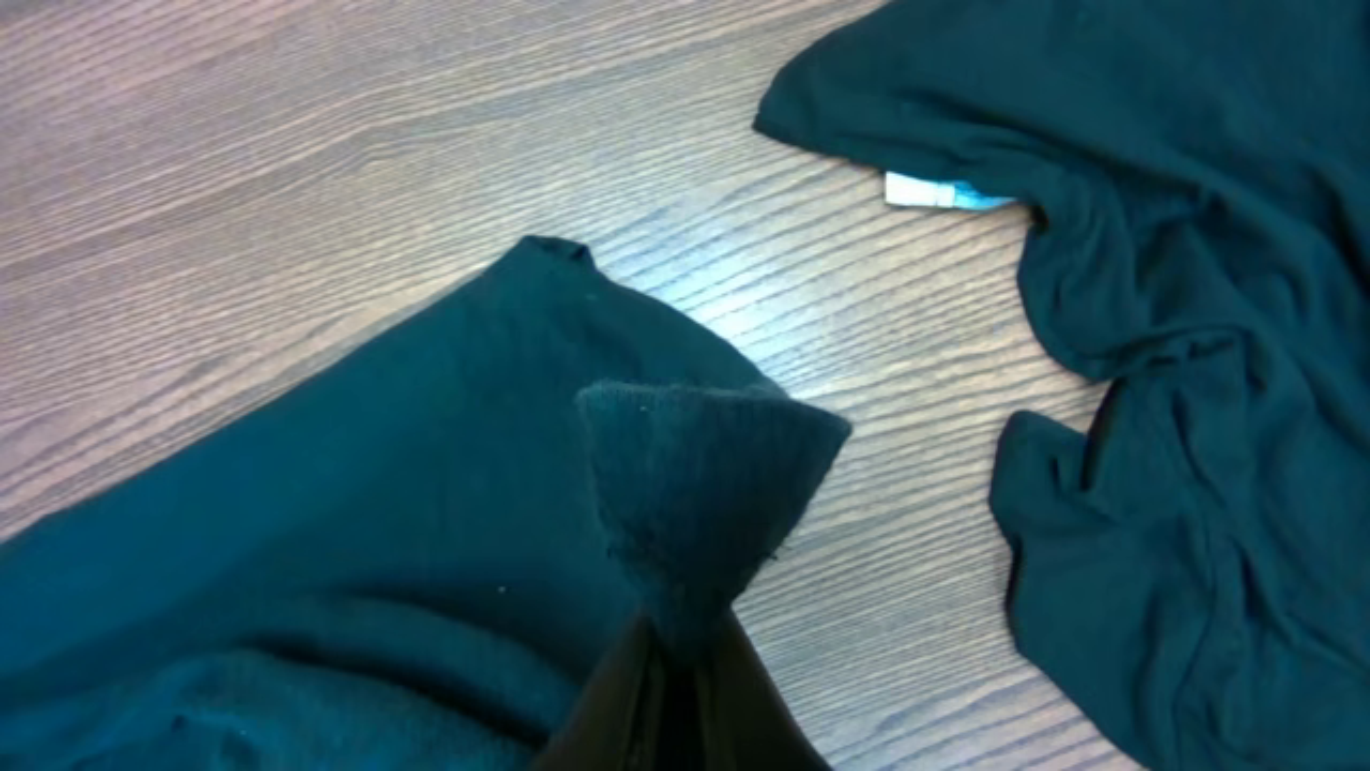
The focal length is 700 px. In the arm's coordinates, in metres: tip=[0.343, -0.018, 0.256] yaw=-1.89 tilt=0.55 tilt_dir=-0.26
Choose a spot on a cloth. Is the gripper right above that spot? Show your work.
Cloth: at (1159, 116)
Spot straight below the gripper: (699, 515)
Gap right in the picture ≈ 0.223 m
Gap up in the picture ≈ 0.195 m
Picture right, in the arm's axes = (cos(yaw), sin(yaw)) = (cos(-1.89), sin(-1.89)) = (-0.314, -0.949)
Picture up, in the arm's axes = (-sin(yaw), cos(yaw)) = (0.949, -0.314)
Move = gap right * picture right + gap up * picture up = 0.223 * (-0.314, -0.949) + 0.195 * (0.949, -0.314) = (0.115, -0.273) m
New position = tip + move = (0.343, -0.018) + (0.115, -0.273) = (0.458, -0.291) m
Length of the move = sqrt(0.115^2 + (-0.273)^2) = 0.296 m
Lined up (within 0.02 m)? 0.296 >= 0.02, so no
